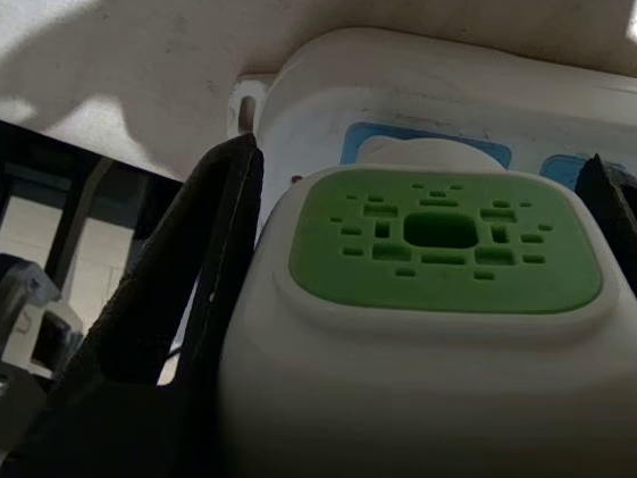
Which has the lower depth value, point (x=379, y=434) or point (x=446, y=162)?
Point (x=379, y=434)
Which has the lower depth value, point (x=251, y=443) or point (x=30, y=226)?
Point (x=251, y=443)
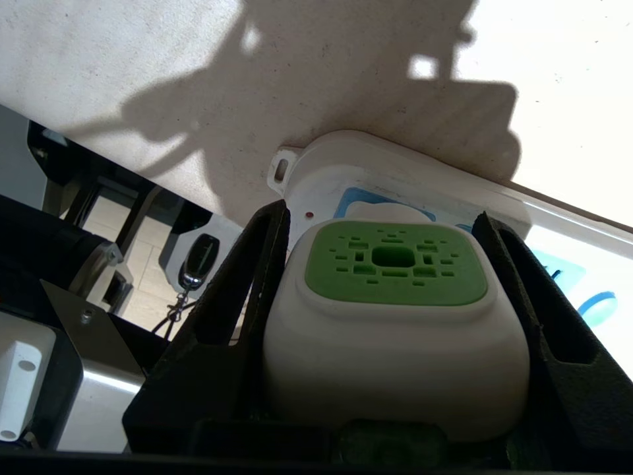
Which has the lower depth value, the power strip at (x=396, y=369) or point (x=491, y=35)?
The power strip at (x=396, y=369)
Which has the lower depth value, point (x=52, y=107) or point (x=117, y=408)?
Point (x=52, y=107)
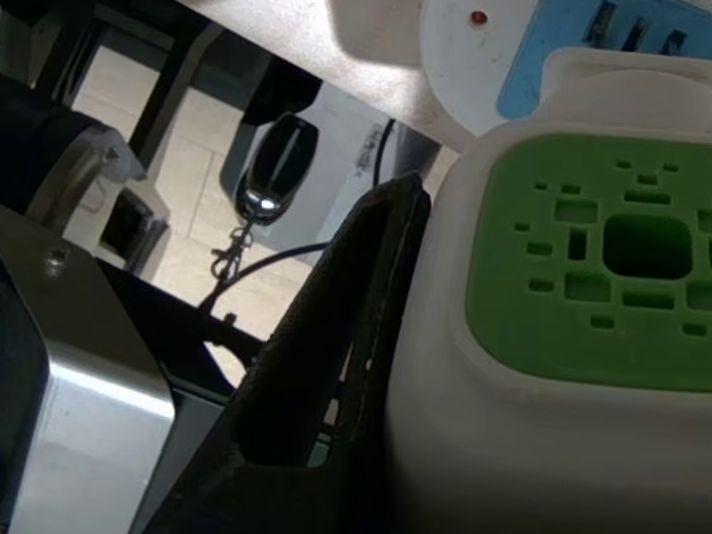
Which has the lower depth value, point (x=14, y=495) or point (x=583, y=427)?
Point (x=583, y=427)
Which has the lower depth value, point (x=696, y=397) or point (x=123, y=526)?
Point (x=696, y=397)
